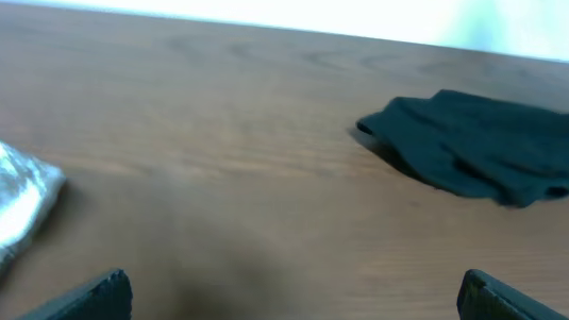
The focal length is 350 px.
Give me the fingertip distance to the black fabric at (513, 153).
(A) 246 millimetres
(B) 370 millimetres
B
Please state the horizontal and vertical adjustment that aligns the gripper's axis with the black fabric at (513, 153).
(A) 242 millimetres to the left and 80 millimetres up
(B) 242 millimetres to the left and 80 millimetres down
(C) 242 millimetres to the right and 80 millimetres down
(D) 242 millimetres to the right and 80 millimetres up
C
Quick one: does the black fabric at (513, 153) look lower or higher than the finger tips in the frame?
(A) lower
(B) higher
B
